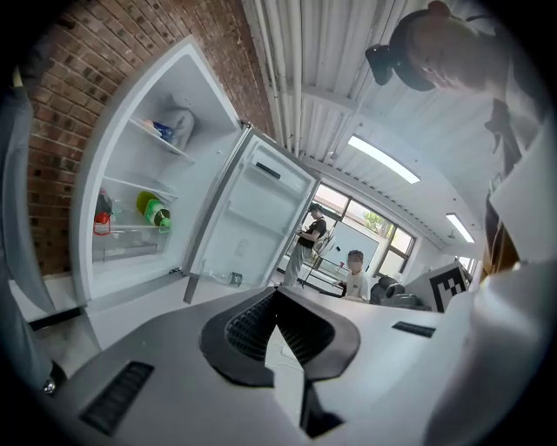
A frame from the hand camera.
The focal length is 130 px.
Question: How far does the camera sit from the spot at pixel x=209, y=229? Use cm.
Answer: About 56.1 centimeters.

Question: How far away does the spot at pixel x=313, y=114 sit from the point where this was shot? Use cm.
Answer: About 174.6 centimeters.

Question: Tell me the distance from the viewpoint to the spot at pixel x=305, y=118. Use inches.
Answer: About 74.1 inches.

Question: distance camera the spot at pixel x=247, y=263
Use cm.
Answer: About 67.8 centimeters.

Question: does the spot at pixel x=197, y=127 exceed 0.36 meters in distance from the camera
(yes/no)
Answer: Yes.

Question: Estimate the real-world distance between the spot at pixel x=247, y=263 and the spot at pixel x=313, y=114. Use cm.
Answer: About 238.7 centimeters.

